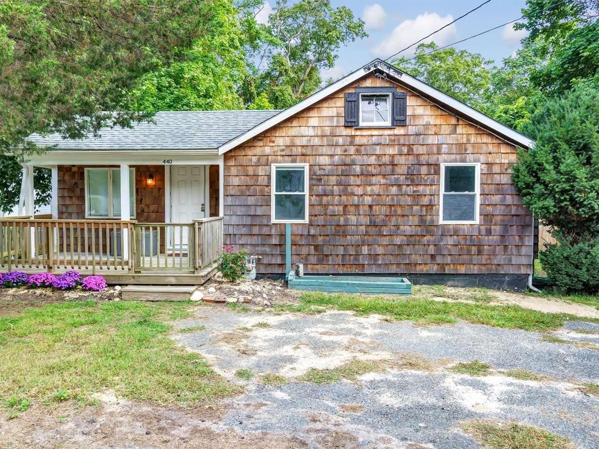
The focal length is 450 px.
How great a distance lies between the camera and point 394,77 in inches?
369

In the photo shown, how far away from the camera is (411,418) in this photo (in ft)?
11.8

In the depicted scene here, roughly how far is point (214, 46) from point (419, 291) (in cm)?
1730

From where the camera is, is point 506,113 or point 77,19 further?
point 506,113

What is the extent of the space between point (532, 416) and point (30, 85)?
7.38 metres

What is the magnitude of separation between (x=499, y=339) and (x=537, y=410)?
2241mm

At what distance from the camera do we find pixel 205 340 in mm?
5510

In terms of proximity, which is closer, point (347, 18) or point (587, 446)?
point (587, 446)

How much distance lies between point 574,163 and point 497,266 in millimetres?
2550

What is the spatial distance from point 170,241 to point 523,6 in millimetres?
13837

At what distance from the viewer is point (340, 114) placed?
958cm

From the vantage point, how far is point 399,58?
3156 centimetres

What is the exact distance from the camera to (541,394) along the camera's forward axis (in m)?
4.14

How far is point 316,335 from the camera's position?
19.4 feet

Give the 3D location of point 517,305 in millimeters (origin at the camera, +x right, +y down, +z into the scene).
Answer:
(3843, 1426, 8088)

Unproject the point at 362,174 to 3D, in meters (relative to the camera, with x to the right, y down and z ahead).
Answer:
(1.32, -1.06, 9.63)

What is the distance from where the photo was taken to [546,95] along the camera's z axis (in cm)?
1507

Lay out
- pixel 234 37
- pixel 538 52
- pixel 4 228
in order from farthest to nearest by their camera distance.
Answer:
pixel 234 37
pixel 538 52
pixel 4 228

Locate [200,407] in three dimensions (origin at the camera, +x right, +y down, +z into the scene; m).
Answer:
(-0.81, 1.50, 3.65)

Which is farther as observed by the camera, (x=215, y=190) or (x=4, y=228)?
(x=215, y=190)

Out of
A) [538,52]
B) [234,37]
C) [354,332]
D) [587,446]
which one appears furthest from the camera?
[234,37]

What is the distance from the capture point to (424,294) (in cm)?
875

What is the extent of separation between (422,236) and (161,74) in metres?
14.6
